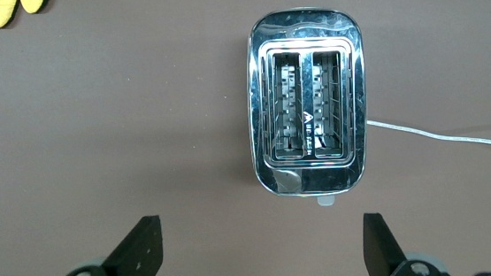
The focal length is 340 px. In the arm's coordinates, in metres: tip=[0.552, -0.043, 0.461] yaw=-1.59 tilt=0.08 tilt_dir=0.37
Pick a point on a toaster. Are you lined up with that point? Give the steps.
Toaster: pixel (309, 112)
Spot straight below the gripper: (282, 128)
Error right in the picture ≈ 0.037 m
Error up in the picture ≈ 0.026 m
Picture right, in the arm's axes = (cos(yaw), sin(yaw)) = (cos(-1.59), sin(-1.59)) = (-0.019, -1.000)
Picture up, in the arm's axes = (-sin(yaw), cos(yaw)) = (1.000, -0.019)
Move = error right × picture right + error up × picture up = 0.037 × (-0.019, -1.000) + 0.026 × (1.000, -0.019) = (0.025, -0.037) m
Target = tip + move = (0.552, -0.043) + (0.025, -0.037) = (0.577, -0.080) m
Length of the move = √(0.025² + (-0.037)²) = 0.045 m
Lined up (within 0.02 m)? 0.045 ≥ 0.02, so no
